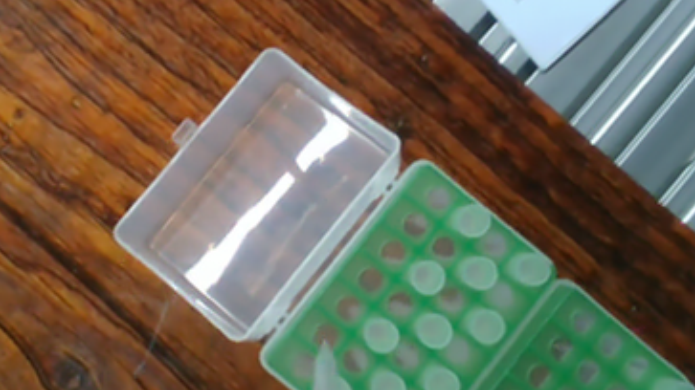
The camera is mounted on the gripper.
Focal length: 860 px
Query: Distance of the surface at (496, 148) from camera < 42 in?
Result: yes
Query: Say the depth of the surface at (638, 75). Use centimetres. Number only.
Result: 56.0
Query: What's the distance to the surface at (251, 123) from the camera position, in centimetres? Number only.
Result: 46.1
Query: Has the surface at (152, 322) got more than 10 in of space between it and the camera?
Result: yes
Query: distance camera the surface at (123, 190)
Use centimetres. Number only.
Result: 51.4
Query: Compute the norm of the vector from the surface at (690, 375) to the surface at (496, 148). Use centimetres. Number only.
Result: 19.3
